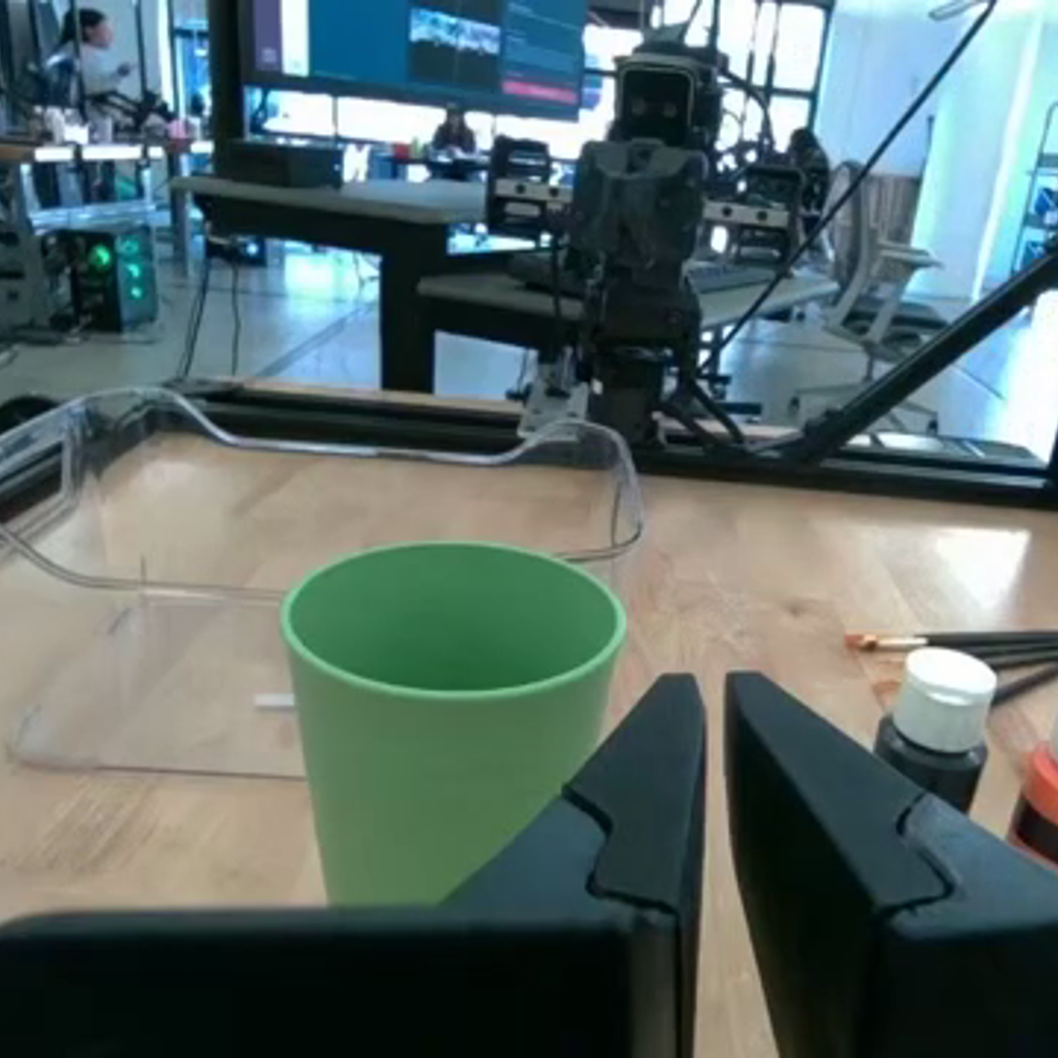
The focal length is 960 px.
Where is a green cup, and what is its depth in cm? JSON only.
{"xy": [454, 636], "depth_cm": 27.6}
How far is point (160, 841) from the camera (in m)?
0.33
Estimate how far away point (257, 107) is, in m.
1.25
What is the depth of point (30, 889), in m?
0.30
